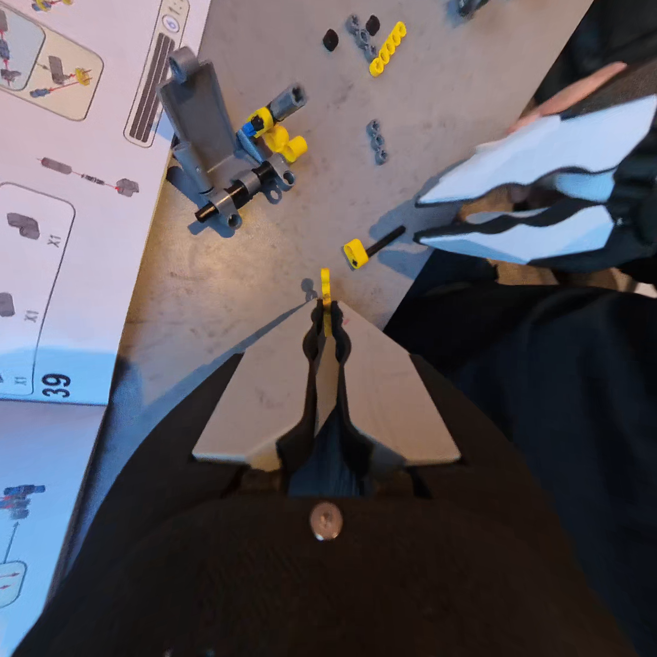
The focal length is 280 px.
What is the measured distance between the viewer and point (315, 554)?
4.6 cm

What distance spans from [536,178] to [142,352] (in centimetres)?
19.6

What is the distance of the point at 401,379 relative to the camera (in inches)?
3.36

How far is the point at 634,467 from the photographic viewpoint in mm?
150

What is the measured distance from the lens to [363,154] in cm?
16.4

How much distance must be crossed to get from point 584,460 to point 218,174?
9.87 inches

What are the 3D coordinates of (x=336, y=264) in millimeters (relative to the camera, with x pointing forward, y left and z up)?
(160, -5, 37)

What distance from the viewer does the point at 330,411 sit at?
0.539 ft

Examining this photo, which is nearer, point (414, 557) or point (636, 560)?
point (414, 557)

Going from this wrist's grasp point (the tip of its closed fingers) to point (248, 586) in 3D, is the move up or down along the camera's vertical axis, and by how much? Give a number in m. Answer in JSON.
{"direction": "down", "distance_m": 0.055}

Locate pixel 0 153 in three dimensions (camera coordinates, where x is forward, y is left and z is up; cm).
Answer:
(8.6, 10.3, 5.5)

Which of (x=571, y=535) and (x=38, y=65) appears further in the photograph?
(x=571, y=535)

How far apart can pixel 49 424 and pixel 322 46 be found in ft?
0.70

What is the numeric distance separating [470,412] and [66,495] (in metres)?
0.14

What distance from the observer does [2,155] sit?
86 mm

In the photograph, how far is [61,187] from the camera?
0.305 feet

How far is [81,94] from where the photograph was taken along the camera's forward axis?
0.322 ft

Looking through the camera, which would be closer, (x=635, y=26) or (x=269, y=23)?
(x=269, y=23)

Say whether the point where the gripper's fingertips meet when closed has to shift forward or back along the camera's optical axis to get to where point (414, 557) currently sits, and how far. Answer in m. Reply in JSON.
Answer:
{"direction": "back", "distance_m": 0.107}

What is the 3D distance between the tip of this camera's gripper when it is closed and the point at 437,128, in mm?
151

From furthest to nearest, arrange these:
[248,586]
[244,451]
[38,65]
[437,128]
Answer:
[437,128] > [38,65] > [244,451] > [248,586]

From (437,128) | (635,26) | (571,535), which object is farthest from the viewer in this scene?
(635,26)

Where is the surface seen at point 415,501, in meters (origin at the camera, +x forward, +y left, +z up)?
(0.053, -0.017, -0.033)

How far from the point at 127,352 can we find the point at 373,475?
0.11m

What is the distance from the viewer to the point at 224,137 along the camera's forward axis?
0.12 m

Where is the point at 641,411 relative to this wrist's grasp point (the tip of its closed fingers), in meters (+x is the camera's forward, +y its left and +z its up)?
(0.009, -0.183, -0.063)
